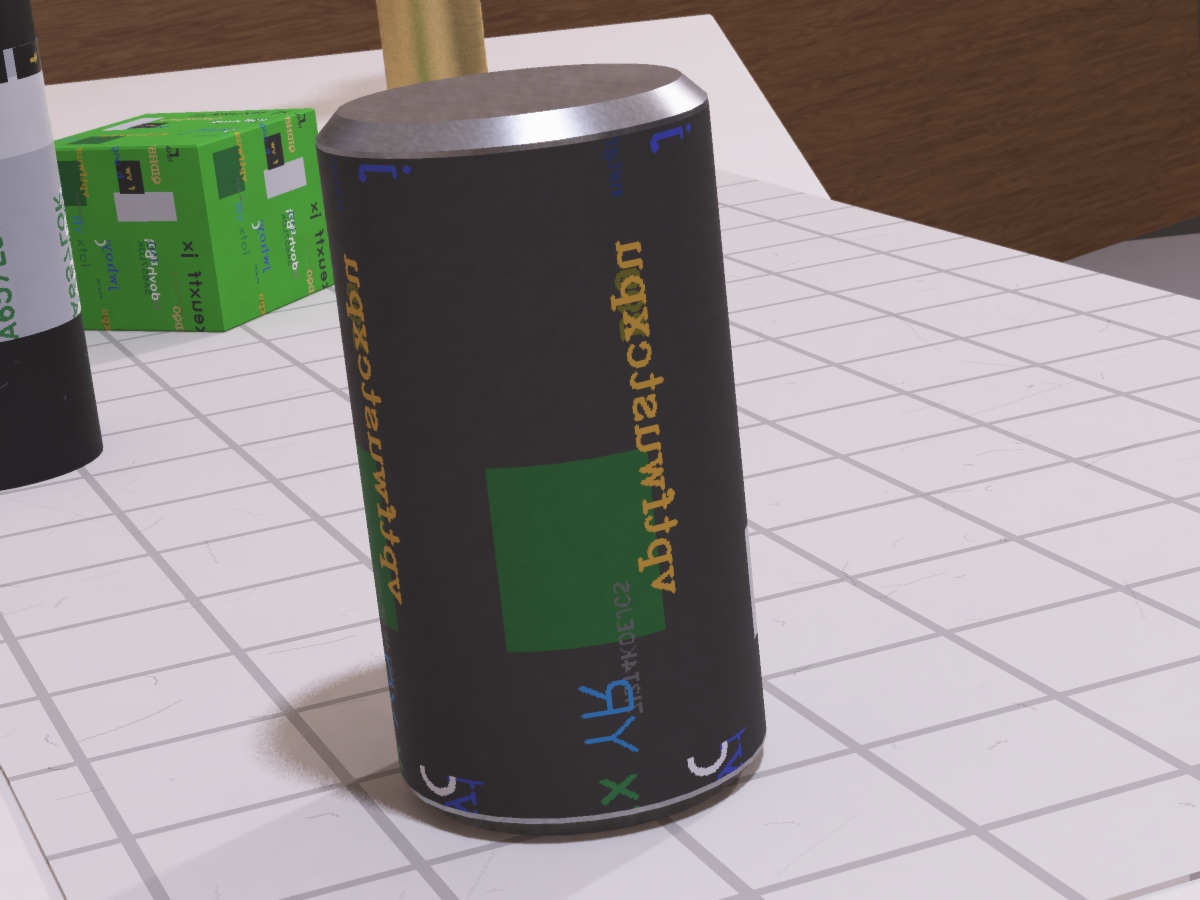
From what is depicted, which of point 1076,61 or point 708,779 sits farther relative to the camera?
point 1076,61

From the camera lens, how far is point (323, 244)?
887 mm

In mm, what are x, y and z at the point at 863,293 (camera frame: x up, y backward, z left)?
(50, -794, -83)

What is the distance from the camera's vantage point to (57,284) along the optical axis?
2.221 ft

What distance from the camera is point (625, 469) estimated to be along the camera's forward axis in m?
0.405

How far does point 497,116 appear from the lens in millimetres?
392

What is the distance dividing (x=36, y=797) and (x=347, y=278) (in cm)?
12.4

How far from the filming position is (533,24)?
4.085 m

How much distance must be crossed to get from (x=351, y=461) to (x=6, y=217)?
0.364ft

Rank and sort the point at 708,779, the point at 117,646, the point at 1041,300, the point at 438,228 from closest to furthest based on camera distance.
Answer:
the point at 438,228 < the point at 708,779 < the point at 117,646 < the point at 1041,300

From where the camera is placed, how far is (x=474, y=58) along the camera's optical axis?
1.029 m

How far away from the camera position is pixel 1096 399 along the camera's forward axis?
2.129 ft

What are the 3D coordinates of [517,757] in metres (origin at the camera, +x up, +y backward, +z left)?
(-0.051, -0.417, 0.014)

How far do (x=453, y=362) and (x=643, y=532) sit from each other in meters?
0.042

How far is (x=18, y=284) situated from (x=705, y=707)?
0.310 m

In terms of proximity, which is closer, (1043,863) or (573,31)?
(1043,863)

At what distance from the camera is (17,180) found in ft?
2.171
